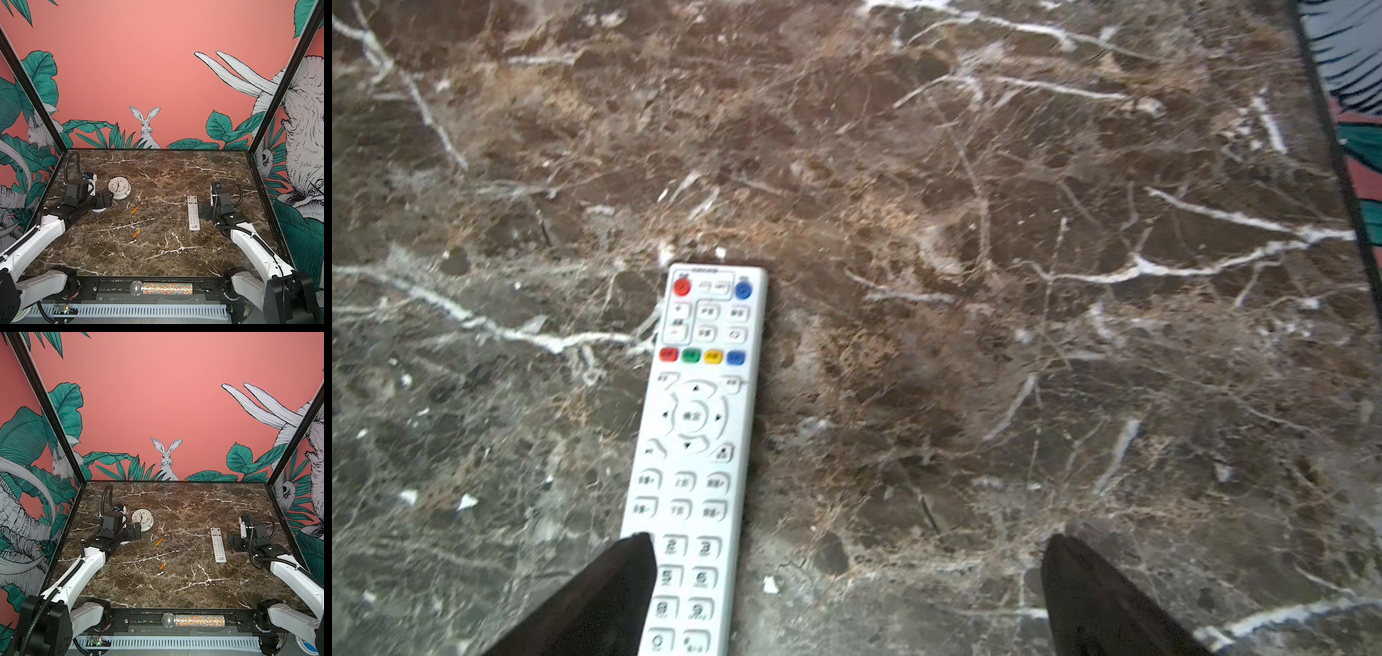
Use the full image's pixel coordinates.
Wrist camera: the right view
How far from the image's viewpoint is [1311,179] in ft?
0.811

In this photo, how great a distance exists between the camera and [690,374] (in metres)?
0.188

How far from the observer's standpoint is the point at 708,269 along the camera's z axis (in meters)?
0.203

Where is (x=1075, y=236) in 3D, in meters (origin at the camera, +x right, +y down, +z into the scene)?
(0.123, -0.048, 0.232)

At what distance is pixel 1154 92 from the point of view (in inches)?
10.23

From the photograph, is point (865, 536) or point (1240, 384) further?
point (1240, 384)

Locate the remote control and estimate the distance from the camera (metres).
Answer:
(693, 456), 0.178 metres

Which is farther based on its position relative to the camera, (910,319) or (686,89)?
(686,89)

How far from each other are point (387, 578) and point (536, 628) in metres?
0.208

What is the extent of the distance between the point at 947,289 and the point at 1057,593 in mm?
153

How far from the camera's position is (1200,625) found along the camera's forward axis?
18.4cm

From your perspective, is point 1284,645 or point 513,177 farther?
point 513,177

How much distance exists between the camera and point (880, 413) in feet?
0.669

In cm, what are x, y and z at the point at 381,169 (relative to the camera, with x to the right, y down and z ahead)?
(-27.9, -8.8, 22.7)

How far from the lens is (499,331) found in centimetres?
20.6

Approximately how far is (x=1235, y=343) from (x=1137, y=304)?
5.3 cm

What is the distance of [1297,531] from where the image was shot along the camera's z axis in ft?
0.644
